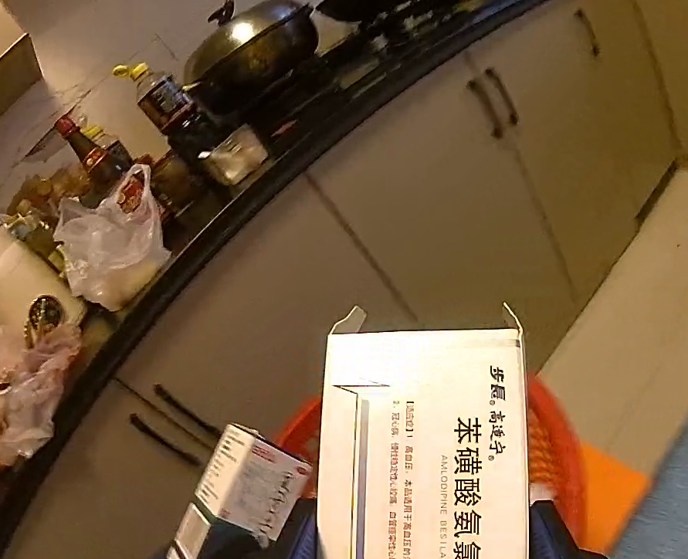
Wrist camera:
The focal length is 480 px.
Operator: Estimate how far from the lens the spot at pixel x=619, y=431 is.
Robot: About 84.9 centimeters.
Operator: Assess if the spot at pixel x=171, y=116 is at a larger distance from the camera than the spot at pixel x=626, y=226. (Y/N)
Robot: N.
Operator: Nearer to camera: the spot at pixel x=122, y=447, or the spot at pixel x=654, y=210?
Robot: The spot at pixel x=122, y=447.
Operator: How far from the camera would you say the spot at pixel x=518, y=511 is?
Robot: About 9.1 centimeters.
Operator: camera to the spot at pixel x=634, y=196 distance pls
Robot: About 117.3 centimeters.
